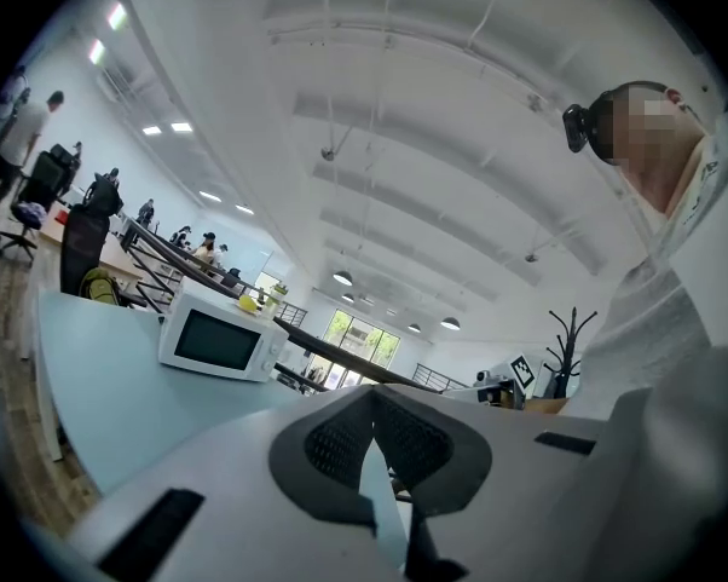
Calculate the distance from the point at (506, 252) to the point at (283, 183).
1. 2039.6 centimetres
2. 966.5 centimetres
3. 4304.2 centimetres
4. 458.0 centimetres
4
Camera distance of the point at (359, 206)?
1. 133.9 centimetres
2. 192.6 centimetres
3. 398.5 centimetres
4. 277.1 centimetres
3
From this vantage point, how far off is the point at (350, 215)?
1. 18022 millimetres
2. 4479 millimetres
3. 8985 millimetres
2
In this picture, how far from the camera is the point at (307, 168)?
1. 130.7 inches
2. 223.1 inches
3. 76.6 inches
1
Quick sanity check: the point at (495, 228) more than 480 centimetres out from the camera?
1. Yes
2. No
2
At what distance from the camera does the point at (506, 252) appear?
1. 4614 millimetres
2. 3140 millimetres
2
